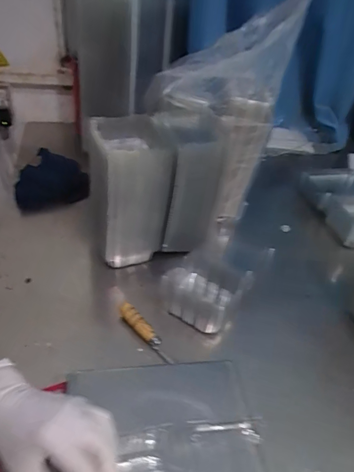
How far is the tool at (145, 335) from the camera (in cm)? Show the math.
Opposite edges: (119, 307), (173, 362)
Actual span across the view: about 13.2 cm
Span in pixels = sqrt((173 - 119)^2 + (362 - 307)^2) = 77 px
Focal length: about 380 px
Depth = focal length * actual span / span in pixels = 380 * 13.2 / 77 = 65.1 cm
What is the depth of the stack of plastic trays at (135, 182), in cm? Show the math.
Opposite edges: (127, 116), (139, 263)
Actual span across the view: about 28.9 cm
Span in pixels = sqrt((139 - 127)^2 + (263 - 116)^2) = 147 px
Depth = focal length * actual span / span in pixels = 380 * 28.9 / 147 = 74.7 cm
